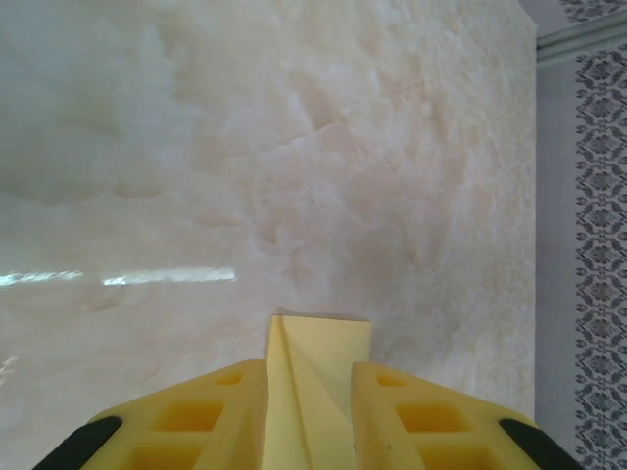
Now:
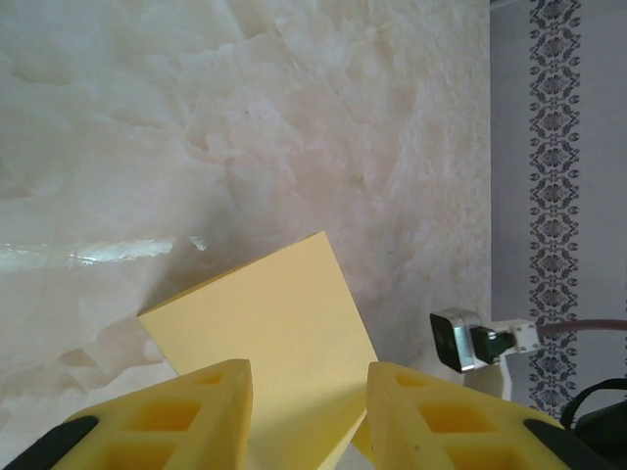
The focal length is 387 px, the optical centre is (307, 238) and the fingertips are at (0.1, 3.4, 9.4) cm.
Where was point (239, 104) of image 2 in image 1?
[306, 194]
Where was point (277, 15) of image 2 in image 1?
[345, 104]
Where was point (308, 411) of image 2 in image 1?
out of view
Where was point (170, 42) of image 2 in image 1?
[249, 143]
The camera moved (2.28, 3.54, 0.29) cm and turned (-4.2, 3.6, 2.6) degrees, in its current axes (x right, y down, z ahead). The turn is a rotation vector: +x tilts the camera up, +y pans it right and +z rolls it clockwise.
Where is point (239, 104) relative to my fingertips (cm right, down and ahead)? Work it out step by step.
Match in image 1: (306, 194)
Lens distortion: small
With the camera's turn undone = (306, 194) rotated by (4.2, -3.6, -2.6) degrees = (279, 165)
Parallax in y = 165 - 104 = 61 px
Pixels from centre = 165 - 238 = -73 px
Depth = (focal length * move down - pixels from centre * move ahead) / parallax = (387 * 3.54 - (-73) * 0.29) / 61 = (1369.98 - (-21.17)) / 61 = 1391.15 / 61 = 22.8 cm
Right of the camera = (x - centre x) * depth / focal length = (239 - 307) * 22.8 / 387 = -4.0 cm
Down from the camera = (y - centre y) * depth / focal length = (104 - 238) * 22.8 / 387 = -7.9 cm
Offset = (right, down, depth) - fingertips = (-4.0, -7.9, 22.8) - (0.1, 3.4, 9.4) = (-4.1, -11.3, 13.4) cm
Between the fingers? no
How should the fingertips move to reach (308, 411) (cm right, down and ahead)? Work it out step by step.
Match in image 1: out of view, so can't triangulate
Depth ~ 17.7 cm
Right of the camera = (x - centre x) * depth / focal length = (308 - 307) * 17.7 / 387 = 0.0 cm
Down from the camera = (y - centre y) * depth / focal length = (411 - 238) * 17.7 / 387 = 7.9 cm
Offset = (right, down, depth) - fingertips = (0.0, 7.9, 17.7) - (0.1, 3.4, 9.4) = (-0.1, 4.5, 8.3) cm
Between the fingers? no
